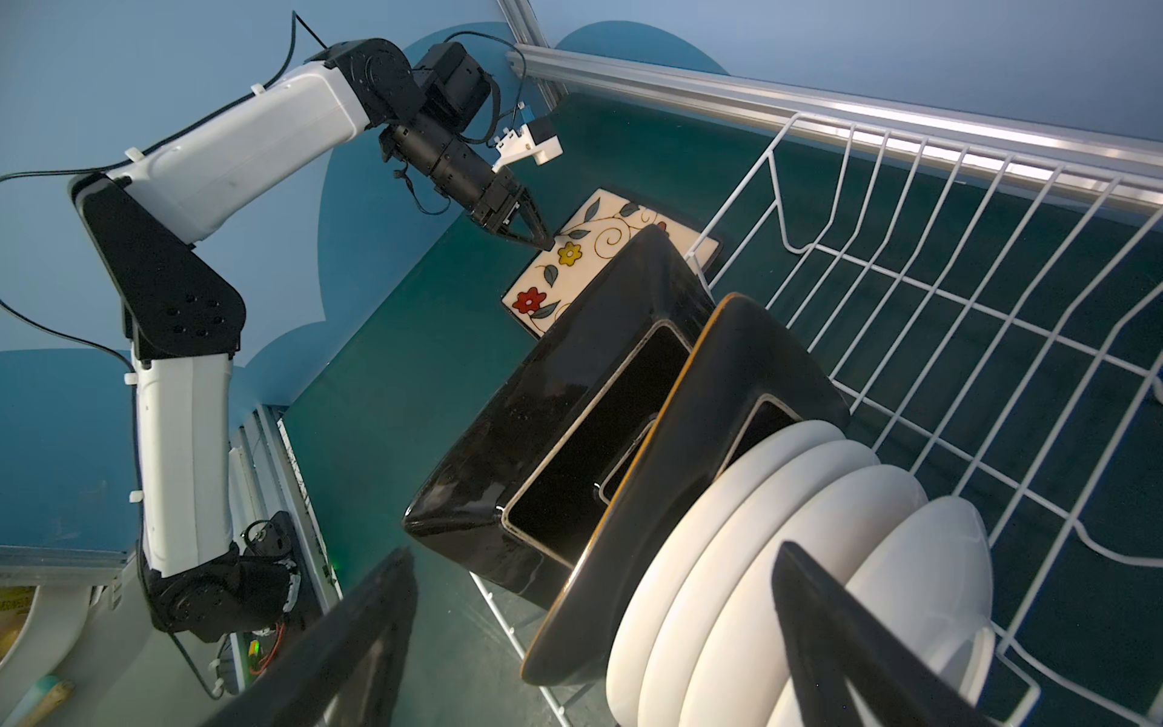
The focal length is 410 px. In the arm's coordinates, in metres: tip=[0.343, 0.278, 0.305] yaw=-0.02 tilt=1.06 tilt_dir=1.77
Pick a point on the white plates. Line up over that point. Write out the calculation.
White plates: at (724, 567)
Spot straight below the gripper: (671, 591)
Error right in the picture: about 0.023 m
Error up in the picture: about 0.008 m
Picture right, in the arm's axes = (cos(yaw), sin(yaw)) = (cos(-0.02), sin(-0.02)) = (1.000, -0.020)
Picture up, in the arm's axes = (-sin(yaw), cos(yaw)) = (0.020, 1.000)
Move = error right * picture right + error up * picture up = 0.023 * (1.000, -0.020) + 0.008 * (0.020, 1.000) = (0.023, 0.008) m
Target = tip + move = (0.343, 0.278) + (0.023, 0.008) = (0.366, 0.286) m
Distance to move = sqrt(0.023^2 + 0.008^2) = 0.024 m
Lined up before the move (within 0.02 m)? 0.024 >= 0.02, so no
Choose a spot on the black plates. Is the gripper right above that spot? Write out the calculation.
Black plates: at (567, 389)
Spot straight below the gripper: (671, 591)
Error right in the picture: about -0.045 m
Error up in the picture: about 0.090 m
Picture right, in the arm's axes = (cos(yaw), sin(yaw)) = (cos(-0.02), sin(-0.02)) = (1.000, -0.020)
Picture up, in the arm's axes = (-sin(yaw), cos(yaw)) = (0.020, 1.000)
Move = error right * picture right + error up * picture up = -0.045 * (1.000, -0.020) + 0.090 * (0.020, 1.000) = (-0.043, 0.091) m
Target = tip + move = (0.343, 0.278) + (-0.043, 0.091) = (0.300, 0.369) m
Distance to move = sqrt((-0.043)^2 + 0.091^2) = 0.101 m
Lined up (within 0.02 m)? 0.101 >= 0.02, so no
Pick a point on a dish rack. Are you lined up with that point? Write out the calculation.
Dish rack: at (931, 270)
Spot straight below the gripper: (671, 591)
Error right in the picture: about 0.221 m
Error up in the picture: about 0.232 m
Picture right, in the arm's axes = (cos(yaw), sin(yaw)) = (cos(-0.02), sin(-0.02)) = (1.000, -0.020)
Picture up, in the arm's axes = (-sin(yaw), cos(yaw)) = (0.020, 1.000)
Move = error right * picture right + error up * picture up = 0.221 * (1.000, -0.020) + 0.232 * (0.020, 1.000) = (0.226, 0.228) m
Target = tip + move = (0.343, 0.278) + (0.226, 0.228) = (0.569, 0.506) m
Distance to move = sqrt(0.226^2 + 0.228^2) = 0.321 m
Lined up (within 0.02 m)? 0.321 >= 0.02, so no
